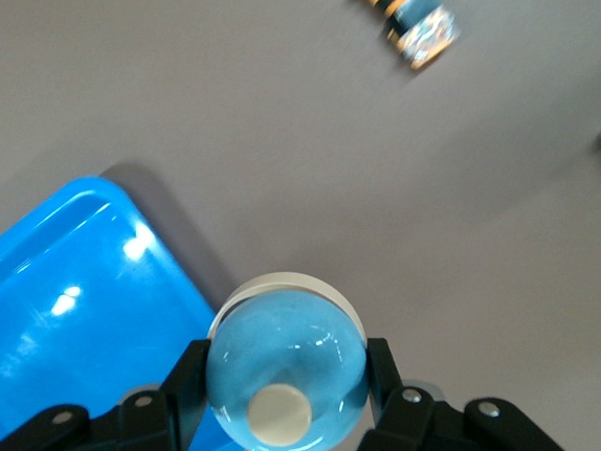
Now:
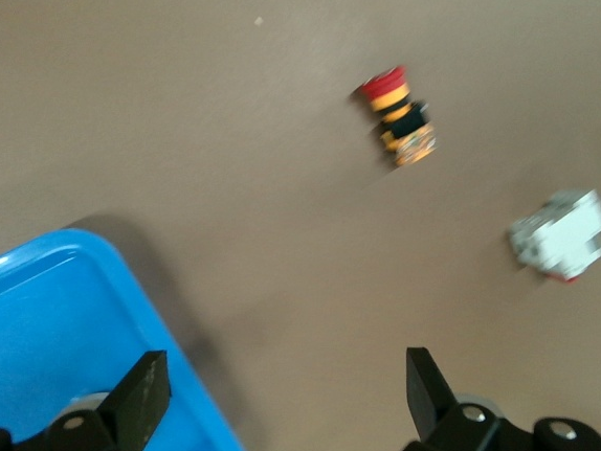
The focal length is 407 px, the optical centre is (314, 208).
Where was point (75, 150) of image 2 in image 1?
[93, 107]
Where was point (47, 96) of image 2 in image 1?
[64, 63]
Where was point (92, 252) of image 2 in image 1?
[105, 196]
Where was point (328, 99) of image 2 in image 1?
[322, 8]
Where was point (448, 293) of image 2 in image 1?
[511, 225]
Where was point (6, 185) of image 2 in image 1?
[49, 146]
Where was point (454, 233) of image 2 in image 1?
[512, 148]
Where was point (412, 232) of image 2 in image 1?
[449, 152]
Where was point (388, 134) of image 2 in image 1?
[393, 31]
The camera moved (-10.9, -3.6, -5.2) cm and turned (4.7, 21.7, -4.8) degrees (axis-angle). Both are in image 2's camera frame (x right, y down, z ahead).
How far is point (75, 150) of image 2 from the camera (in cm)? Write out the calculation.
Same point in image 1: (93, 107)
Lens distortion: small
Without the rotation = (93, 107) rotated by (-4.7, -21.7, 4.8) degrees = (-151, 81)
Parallax in x = -151 − 75 = -226 px
Pixels from centre = -151 − 314 = -465 px
Depth = (focal length × move right − pixels from centre × move ahead) ÷ parallax = (407 × (-10.9) − (-465) × (-5.2)) ÷ (-226) = (-4436.3 − 2418) ÷ (-226) = -6854.3 ÷ (-226) = 30.3 cm
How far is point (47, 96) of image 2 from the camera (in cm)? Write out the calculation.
Same point in image 1: (64, 63)
Lens distortion: small
Without the rotation = (64, 63) rotated by (-4.7, -21.7, 4.8) degrees = (-194, 15)
Parallax in x = -194 − 47 = -241 px
Pixels from centre = -194 − 314 = -508 px
Depth = (focal length × move right − pixels from centre × move ahead) ÷ parallax = (407 × (-10.9) − (-508) × (-5.2)) ÷ (-241) = (-4436.3 − 2641.6) ÷ (-241) = -7077.9 ÷ (-241) = 29.4 cm
